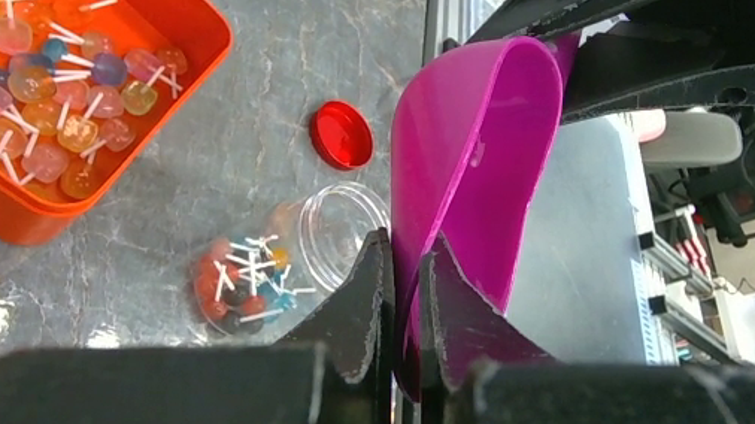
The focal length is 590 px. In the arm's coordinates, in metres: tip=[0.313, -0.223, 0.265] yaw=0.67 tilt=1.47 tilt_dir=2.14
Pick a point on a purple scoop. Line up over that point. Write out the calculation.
Purple scoop: pixel (478, 114)
Spot straight below the gripper: (78, 388)
Offset right in the image ≈ -0.003 m
Offset up in the image ≈ 0.024 m
Image right, in the arm's axes = (cos(yaw), sin(yaw)) = (cos(0.67), sin(0.67)) = (0.784, 0.621)
Image up, in the arm's axes = (-sin(yaw), cos(yaw)) = (-0.621, 0.784)
Move = offset right × image right + offset up × image up = -0.003 × (0.784, 0.621) + 0.024 × (-0.621, 0.784) = (-0.017, 0.017) m
New position = tip + move = (0.313, -0.223) + (-0.017, 0.017) = (0.296, -0.206) m
Distance to move = √((-0.017)² + 0.017²) = 0.024 m
Lined up to begin with (within 0.02 m)? 0.024 ≥ 0.02, so no
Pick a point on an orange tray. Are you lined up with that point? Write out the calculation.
Orange tray: pixel (160, 11)
Spot straight below the gripper: (78, 388)
Offset right in the image ≈ -0.022 m, after correcting for the viewing angle (in raw pixels, the point is right of the landing spot)
Offset up in the image ≈ 0.246 m
Image right, in the arm's axes = (cos(yaw), sin(yaw)) = (cos(0.67), sin(0.67)) = (0.784, 0.621)
Image up, in the arm's axes = (-sin(yaw), cos(yaw)) = (-0.621, 0.784)
Move = offset right × image right + offset up × image up = -0.022 × (0.784, 0.621) + 0.246 × (-0.621, 0.784) = (-0.170, 0.179) m
New position = tip + move = (0.313, -0.223) + (-0.170, 0.179) = (0.143, -0.044) m
Distance to move = √((-0.170)² + 0.179²) = 0.247 m
Lined up (within 0.02 m)? 0.247 ≥ 0.02, so no
